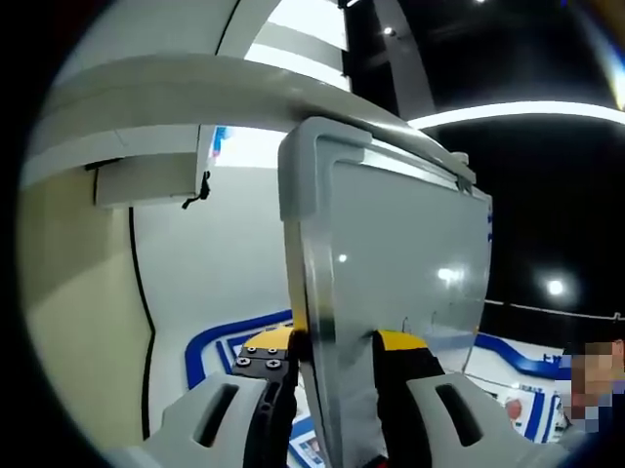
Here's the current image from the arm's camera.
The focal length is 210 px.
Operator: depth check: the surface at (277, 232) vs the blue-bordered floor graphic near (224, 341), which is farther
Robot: surface at (277, 232)
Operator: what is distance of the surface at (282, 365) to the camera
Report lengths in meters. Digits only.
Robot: 0.072
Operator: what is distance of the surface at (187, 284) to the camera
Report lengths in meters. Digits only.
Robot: 1.105
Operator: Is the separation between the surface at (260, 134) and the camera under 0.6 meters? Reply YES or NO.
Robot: NO
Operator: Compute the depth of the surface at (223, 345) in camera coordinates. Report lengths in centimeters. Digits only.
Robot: 111.2
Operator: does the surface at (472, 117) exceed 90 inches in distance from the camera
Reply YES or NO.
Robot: NO
